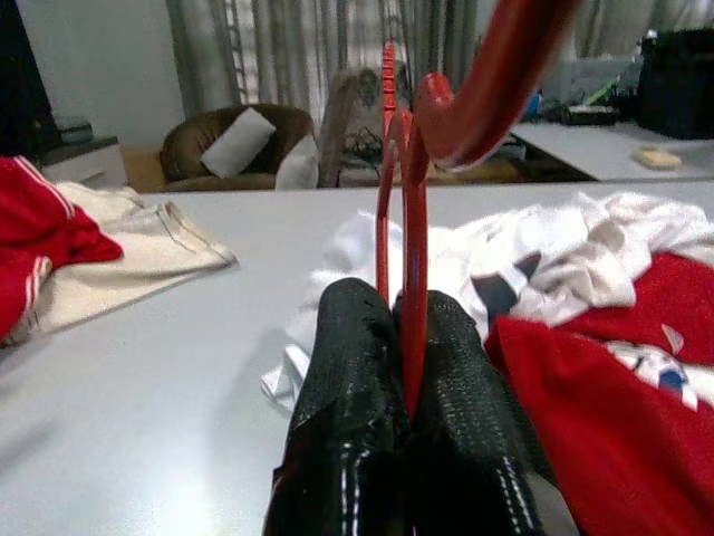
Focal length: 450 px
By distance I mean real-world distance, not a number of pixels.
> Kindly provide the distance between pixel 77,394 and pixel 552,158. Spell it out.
thirty-seven inches
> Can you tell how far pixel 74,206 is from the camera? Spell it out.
twenty-one inches
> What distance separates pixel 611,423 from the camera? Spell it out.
eight inches
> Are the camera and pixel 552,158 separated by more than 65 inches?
nope
